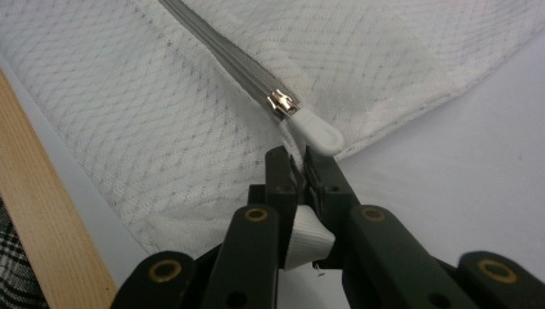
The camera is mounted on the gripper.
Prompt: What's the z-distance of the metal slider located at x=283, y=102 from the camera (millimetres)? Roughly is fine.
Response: 96 millimetres

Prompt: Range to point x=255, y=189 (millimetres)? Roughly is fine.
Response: 85 millimetres

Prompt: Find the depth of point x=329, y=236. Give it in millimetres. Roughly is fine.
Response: 72 millimetres

